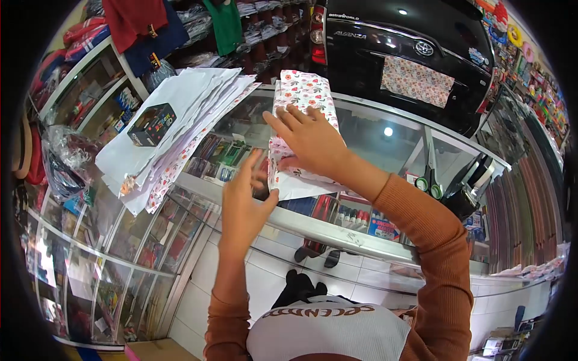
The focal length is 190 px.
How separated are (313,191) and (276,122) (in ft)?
0.406

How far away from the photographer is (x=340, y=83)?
178.6cm

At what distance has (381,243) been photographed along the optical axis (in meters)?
0.254

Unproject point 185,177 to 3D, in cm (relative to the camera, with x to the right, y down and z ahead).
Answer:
(-23.5, -2.0, 35.5)

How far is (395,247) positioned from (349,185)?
127 millimetres

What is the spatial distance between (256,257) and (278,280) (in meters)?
0.239

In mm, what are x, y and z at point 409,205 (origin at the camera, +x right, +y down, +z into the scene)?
(157, 25, 214)

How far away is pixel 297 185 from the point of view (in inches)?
12.39

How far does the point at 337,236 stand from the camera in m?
0.271

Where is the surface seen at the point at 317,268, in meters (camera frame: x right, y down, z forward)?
(0.171, 0.570, 1.197)

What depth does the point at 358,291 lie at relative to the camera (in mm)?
1096

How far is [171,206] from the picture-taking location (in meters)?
1.132

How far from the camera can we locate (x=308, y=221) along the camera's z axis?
0.936ft

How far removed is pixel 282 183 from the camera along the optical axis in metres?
0.327

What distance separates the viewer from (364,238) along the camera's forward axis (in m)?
0.264
